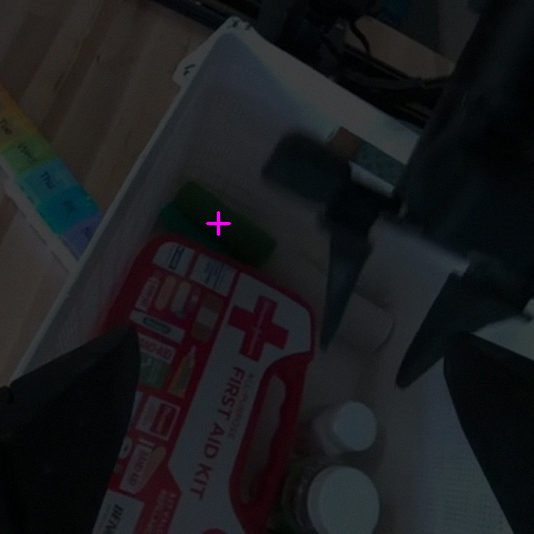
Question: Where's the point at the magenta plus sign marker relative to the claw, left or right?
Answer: Left

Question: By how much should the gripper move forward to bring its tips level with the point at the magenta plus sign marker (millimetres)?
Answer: 317 millimeters

